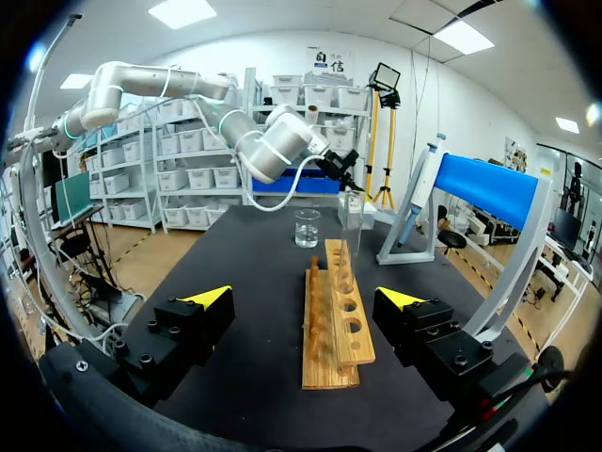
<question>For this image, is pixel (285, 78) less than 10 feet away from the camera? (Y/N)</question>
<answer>Y.</answer>
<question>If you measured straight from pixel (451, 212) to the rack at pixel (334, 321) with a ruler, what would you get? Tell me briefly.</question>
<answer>It's about 10.2 feet.</answer>
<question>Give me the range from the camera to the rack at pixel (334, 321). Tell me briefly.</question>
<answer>0.6 feet or so.</answer>
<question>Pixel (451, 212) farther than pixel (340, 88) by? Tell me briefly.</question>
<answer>Looks like 2.8 feet.</answer>
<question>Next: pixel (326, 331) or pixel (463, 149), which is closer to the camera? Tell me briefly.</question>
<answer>Pixel (326, 331) is closer.</answer>
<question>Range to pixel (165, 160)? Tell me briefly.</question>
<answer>It's about 7.2 feet away.</answer>
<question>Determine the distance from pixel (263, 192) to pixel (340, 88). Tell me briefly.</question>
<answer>Estimated: 4.1 feet.</answer>
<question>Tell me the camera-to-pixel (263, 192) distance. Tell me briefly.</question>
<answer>6.2 feet from the camera.</answer>
